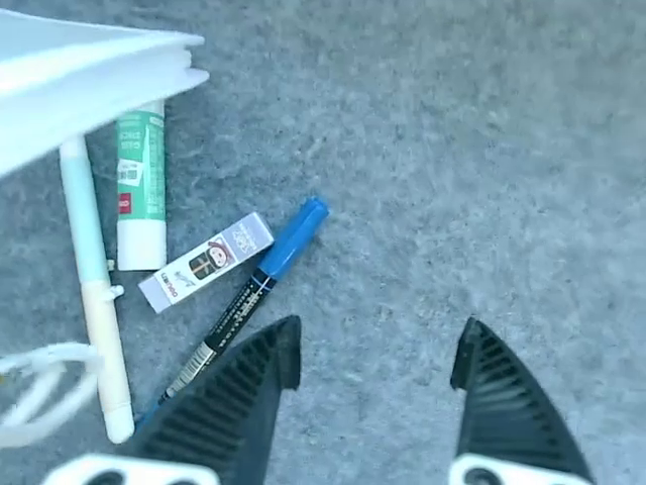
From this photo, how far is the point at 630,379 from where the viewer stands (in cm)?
19.9

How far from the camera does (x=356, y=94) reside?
21.2cm

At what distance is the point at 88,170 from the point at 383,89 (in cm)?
14.0

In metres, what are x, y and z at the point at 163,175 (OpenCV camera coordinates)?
(-0.077, -0.030, 0.203)

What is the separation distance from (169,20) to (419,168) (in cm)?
13.8

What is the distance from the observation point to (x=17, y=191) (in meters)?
0.215

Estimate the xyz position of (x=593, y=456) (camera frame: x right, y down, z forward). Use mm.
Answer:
(112, 93, 198)

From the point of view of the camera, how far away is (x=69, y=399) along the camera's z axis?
20.9cm

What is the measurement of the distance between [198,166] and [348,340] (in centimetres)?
10.6

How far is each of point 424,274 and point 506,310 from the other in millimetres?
39

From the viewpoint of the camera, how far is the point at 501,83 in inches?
8.30

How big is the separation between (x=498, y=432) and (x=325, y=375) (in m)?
0.126

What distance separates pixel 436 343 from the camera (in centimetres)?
20.3

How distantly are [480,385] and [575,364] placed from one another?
12.9cm

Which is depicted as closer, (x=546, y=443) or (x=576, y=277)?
(x=546, y=443)

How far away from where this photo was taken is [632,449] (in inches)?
7.76

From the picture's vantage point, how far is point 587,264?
204 millimetres

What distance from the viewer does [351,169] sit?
0.210m

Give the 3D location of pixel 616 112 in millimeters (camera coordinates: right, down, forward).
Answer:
(129, -60, 209)

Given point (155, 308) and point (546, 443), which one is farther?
point (155, 308)
